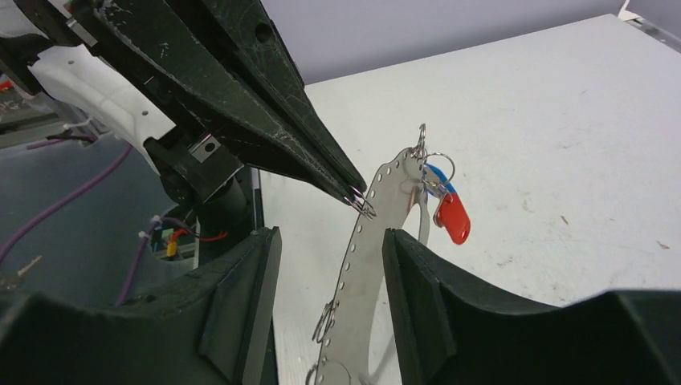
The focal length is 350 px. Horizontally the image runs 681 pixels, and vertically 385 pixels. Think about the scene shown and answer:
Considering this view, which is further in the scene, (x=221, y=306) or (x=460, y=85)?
(x=460, y=85)

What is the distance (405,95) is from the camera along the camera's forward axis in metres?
0.586

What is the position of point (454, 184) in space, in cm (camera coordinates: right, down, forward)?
(15.1, -0.9, 45.1)

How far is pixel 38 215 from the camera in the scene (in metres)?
0.505

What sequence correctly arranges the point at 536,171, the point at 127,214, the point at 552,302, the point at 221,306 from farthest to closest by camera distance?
the point at 127,214 → the point at 536,171 → the point at 552,302 → the point at 221,306

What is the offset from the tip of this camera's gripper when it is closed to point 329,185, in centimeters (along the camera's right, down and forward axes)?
(-0.1, -2.1, 0.9)

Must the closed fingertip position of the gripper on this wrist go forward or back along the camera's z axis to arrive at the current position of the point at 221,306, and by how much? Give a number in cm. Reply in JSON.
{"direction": "back", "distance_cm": 7.1}

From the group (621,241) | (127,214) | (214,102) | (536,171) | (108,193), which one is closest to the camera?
(214,102)

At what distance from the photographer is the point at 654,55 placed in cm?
57.1

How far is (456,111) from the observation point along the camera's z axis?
1.779 feet

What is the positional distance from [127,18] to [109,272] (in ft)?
1.339

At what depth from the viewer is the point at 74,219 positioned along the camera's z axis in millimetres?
495

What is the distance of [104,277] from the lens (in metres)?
0.425

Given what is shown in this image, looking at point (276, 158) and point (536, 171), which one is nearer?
point (276, 158)

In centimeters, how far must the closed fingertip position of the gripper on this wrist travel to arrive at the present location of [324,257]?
26.4

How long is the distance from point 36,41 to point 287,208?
0.338 metres

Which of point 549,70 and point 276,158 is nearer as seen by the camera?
point 276,158

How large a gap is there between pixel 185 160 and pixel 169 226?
0.164 metres

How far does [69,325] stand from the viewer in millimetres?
38

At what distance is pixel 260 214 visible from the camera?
461 millimetres

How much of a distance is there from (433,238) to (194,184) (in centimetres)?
26.6

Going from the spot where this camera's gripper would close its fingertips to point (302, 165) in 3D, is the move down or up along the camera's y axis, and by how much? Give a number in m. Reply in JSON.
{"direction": "up", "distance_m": 0.030}

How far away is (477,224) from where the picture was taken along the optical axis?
1.344ft

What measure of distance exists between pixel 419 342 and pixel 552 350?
0.183 feet

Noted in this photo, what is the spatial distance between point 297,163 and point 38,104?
784 millimetres

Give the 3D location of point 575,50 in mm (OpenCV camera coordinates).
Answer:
(418, -249, 607)

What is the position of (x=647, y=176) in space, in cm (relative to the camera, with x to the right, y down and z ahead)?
(38.0, -1.9, 42.2)
